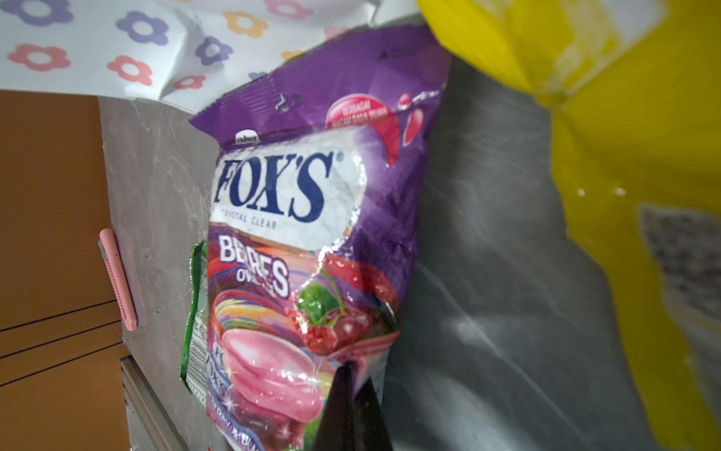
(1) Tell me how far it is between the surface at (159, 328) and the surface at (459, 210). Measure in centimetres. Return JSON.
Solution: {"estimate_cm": 35.8}
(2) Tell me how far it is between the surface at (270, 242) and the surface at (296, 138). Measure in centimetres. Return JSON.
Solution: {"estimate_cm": 3.7}
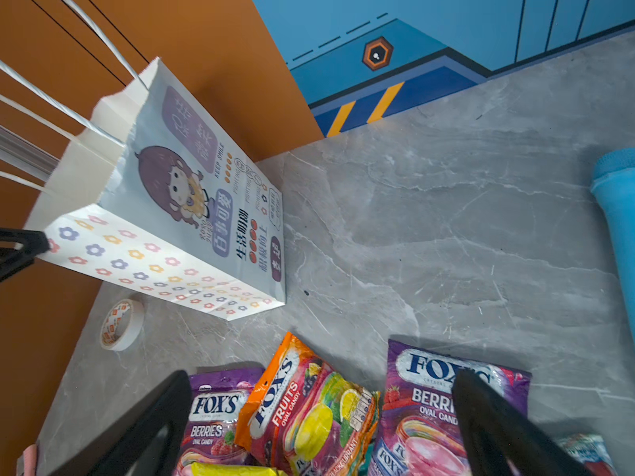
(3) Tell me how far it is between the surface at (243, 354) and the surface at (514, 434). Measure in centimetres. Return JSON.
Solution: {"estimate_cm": 39.9}
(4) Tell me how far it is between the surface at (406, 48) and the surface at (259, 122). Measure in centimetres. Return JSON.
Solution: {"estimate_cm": 28.0}
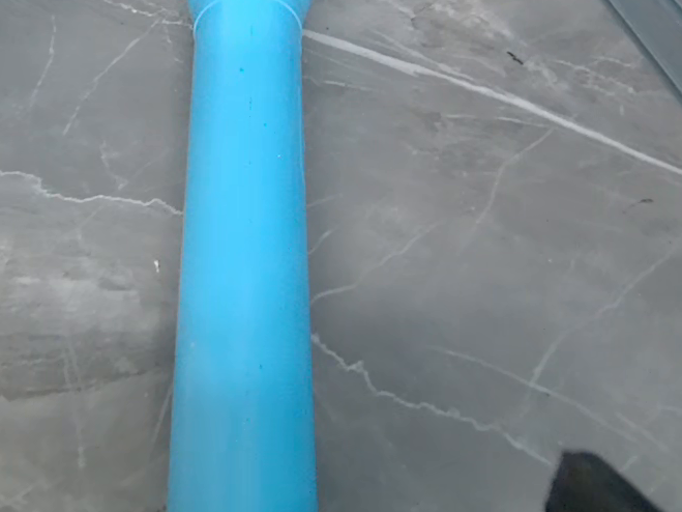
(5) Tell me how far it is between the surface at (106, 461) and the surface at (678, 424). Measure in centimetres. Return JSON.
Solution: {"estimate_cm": 14.5}
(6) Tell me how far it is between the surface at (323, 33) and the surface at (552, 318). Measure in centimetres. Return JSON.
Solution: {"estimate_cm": 12.0}
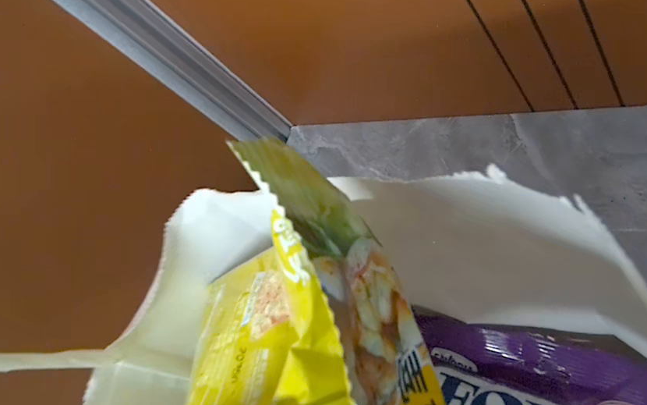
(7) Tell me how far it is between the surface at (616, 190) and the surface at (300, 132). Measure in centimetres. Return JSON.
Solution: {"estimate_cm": 38.9}
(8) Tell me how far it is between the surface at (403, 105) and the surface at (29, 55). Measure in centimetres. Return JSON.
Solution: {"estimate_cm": 34.8}
